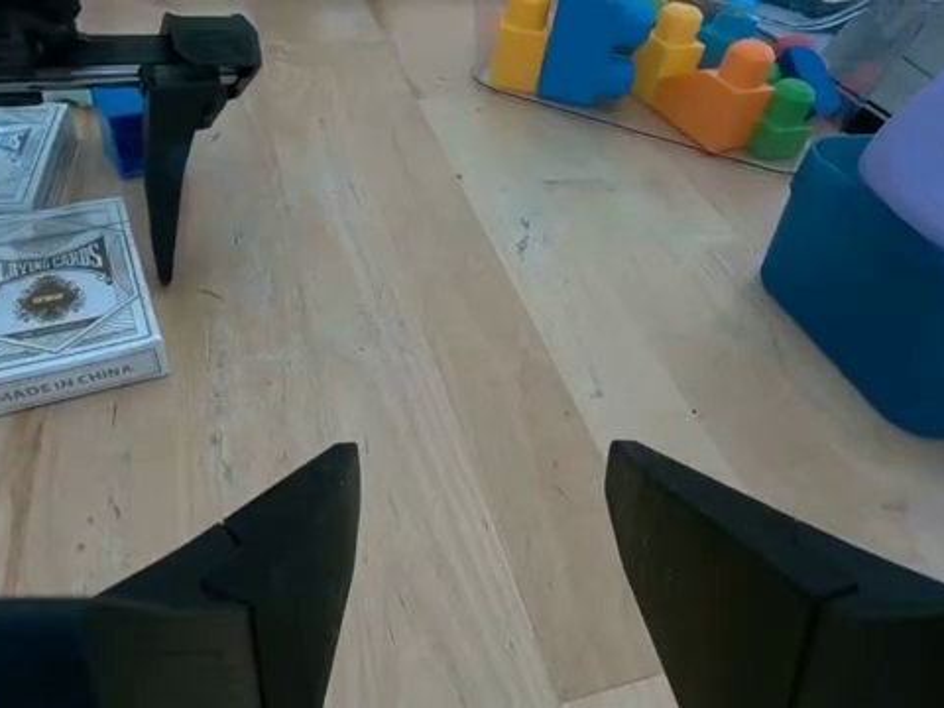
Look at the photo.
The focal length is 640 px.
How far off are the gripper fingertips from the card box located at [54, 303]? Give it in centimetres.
18.6 centimetres
